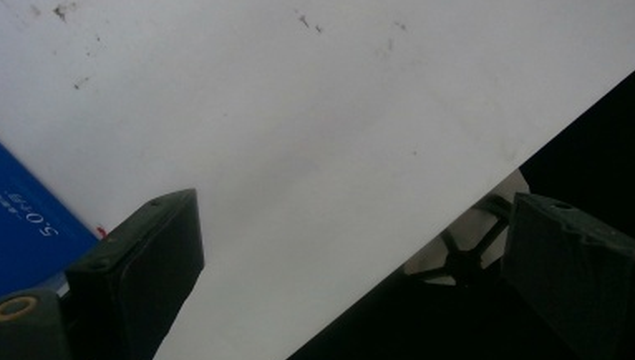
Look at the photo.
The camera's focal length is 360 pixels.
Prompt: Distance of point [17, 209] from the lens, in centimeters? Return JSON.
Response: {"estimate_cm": 19.3}

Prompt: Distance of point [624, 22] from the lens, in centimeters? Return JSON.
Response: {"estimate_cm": 23.5}

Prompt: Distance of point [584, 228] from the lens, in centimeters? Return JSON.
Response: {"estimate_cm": 7.2}

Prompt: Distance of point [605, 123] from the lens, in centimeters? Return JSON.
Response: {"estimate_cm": 34.3}

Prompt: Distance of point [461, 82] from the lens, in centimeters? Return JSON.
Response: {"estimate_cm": 23.2}

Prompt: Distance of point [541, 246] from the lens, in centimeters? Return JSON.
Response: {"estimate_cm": 8.0}

